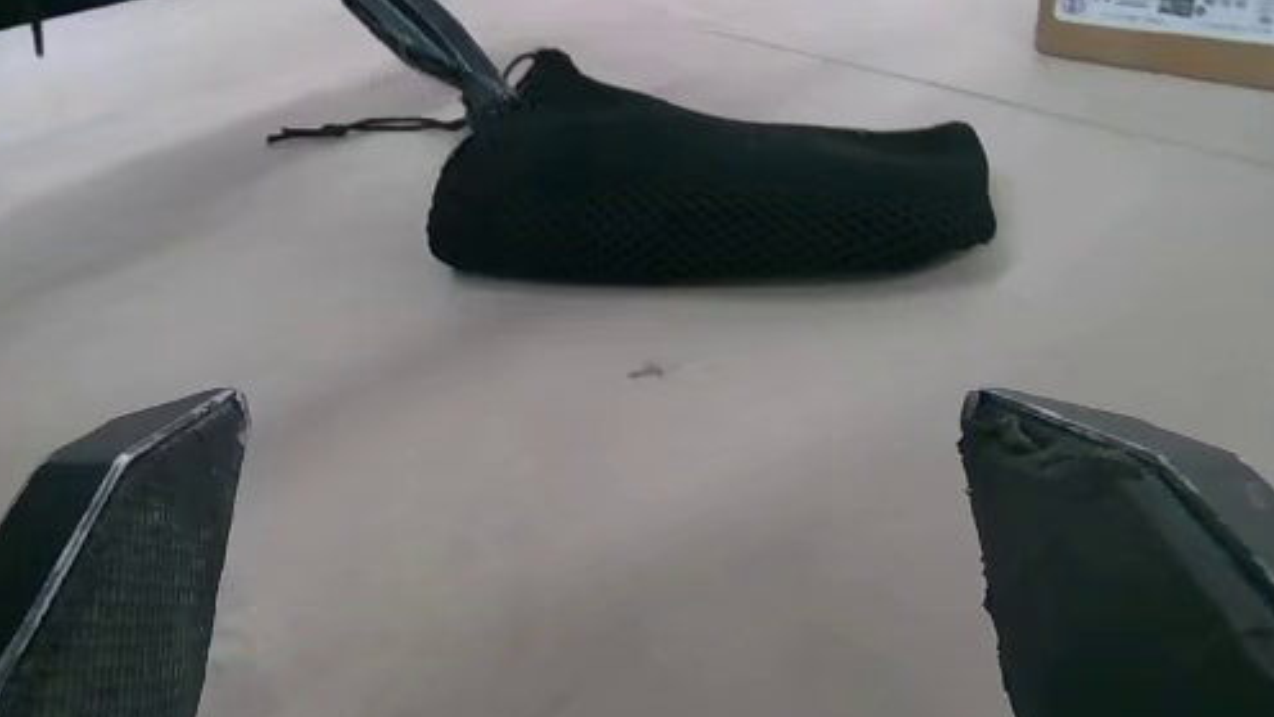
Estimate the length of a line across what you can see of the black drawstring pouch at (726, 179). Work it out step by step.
Real size ≈ 14.6 cm
Edge pixels: (449, 158), (990, 200)
Apparent size = √((990 - 449)² + (200 - 158)²) = 543 px
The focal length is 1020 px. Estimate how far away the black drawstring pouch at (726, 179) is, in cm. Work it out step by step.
Distance = focal length · real size / apparent size = 1020 · 14.6 / 543 = 27.4 cm
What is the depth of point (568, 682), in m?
0.165
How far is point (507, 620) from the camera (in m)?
0.179
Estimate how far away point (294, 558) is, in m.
0.201
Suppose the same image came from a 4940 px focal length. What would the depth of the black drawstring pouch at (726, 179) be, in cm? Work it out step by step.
Distance = focal length · real size / apparent size = 4940 · 14.6 / 543 = 132.8 cm
